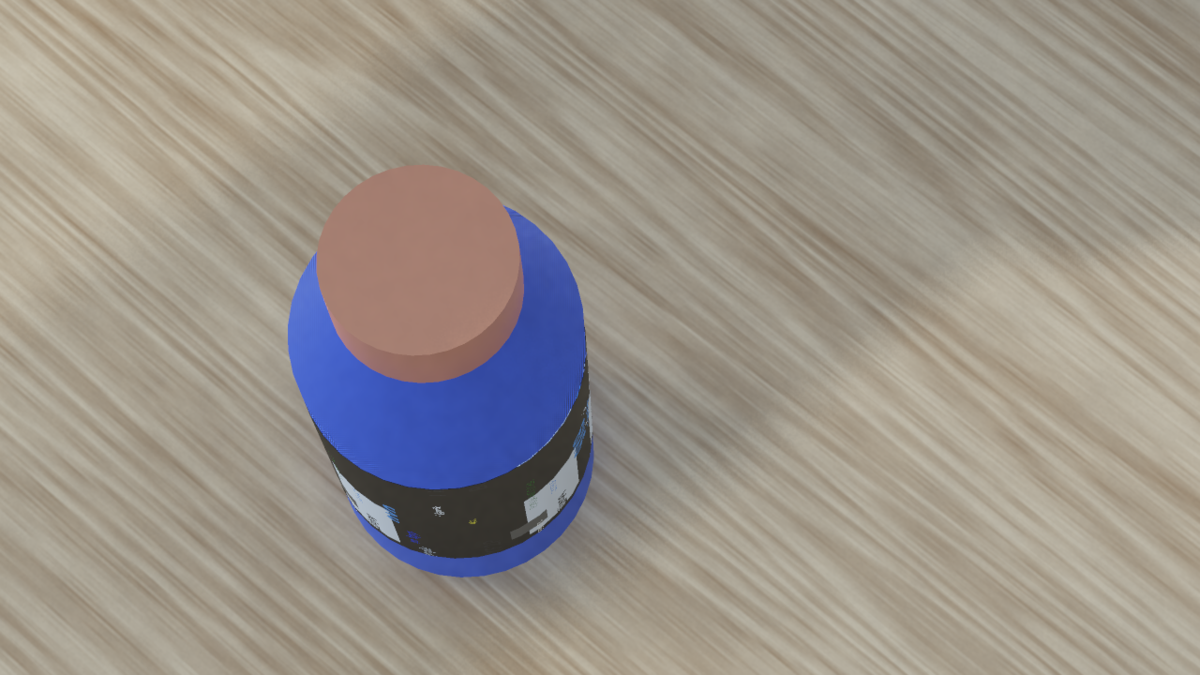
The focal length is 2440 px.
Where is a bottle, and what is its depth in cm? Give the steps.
Pixel: (445, 371)
Edge pixels: (315, 426), (582, 311)
Apparent span = sqrt((582 - 315)**2 + (426 - 311)**2) = 291 px
Real span ~ 4.6 cm
Depth = focal length * real span / apparent span = 2440 * 4.6 / 291 = 38.6 cm
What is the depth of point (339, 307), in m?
0.36
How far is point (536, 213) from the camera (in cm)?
47.1
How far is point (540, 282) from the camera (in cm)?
37.8
